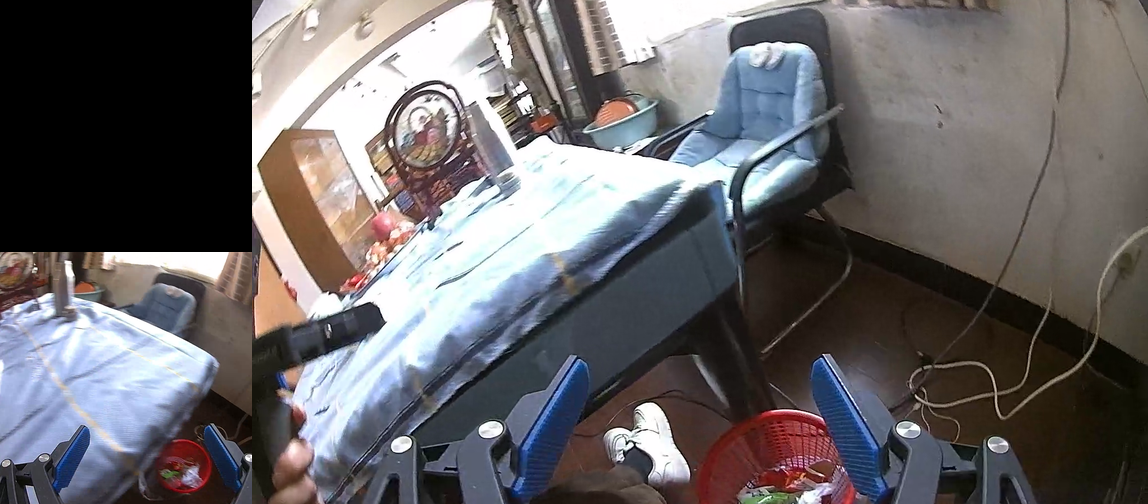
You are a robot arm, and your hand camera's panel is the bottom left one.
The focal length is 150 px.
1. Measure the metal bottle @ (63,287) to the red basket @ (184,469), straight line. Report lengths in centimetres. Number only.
79.8
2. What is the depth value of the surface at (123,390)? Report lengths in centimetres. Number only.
21.6
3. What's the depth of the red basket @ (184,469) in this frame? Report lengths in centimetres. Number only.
49.4
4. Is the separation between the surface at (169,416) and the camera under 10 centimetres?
no
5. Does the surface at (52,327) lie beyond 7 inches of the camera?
yes
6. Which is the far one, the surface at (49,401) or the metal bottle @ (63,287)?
metal bottle @ (63,287)
